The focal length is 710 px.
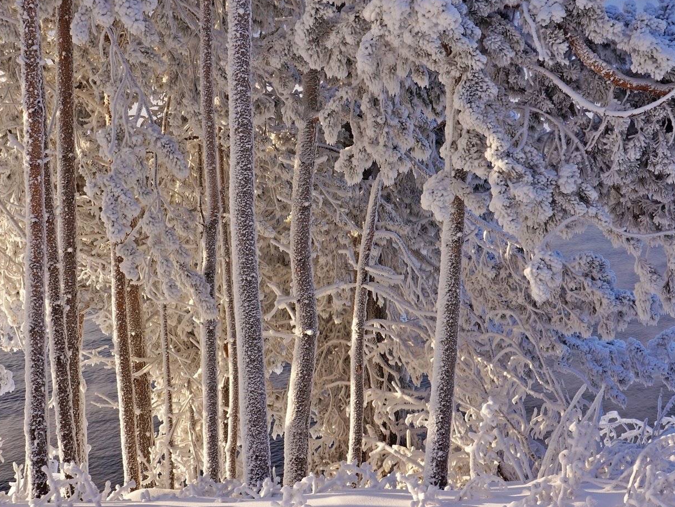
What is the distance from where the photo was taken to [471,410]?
36.0ft

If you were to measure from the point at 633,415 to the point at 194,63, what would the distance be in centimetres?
2409

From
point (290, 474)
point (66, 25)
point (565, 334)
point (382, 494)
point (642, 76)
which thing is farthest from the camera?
point (565, 334)

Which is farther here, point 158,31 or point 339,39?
point 158,31

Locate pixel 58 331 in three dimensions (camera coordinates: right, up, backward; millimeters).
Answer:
(-3495, -979, -8987)

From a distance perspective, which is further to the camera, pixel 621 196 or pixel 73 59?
pixel 73 59

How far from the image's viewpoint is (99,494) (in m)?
5.66

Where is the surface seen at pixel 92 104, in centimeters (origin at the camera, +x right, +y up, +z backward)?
(-440, 267, -1282)

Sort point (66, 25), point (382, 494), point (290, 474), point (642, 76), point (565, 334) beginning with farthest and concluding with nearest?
point (565, 334), point (66, 25), point (290, 474), point (642, 76), point (382, 494)

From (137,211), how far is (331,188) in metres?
4.35

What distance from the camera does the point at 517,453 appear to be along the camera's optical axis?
30.5ft

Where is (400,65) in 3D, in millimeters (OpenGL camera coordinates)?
(615, 1829, -6919)

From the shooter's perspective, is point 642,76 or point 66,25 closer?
point 642,76

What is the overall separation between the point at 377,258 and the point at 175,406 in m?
6.61

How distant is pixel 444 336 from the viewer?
7628 millimetres

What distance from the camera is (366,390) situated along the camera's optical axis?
12731mm

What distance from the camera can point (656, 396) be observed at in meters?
28.5

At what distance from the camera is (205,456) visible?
10.2m

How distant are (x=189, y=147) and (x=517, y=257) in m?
6.27

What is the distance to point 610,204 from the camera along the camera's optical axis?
25.2 feet

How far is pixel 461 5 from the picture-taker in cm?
639

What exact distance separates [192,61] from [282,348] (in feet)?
18.6

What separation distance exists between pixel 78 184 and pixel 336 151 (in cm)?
519
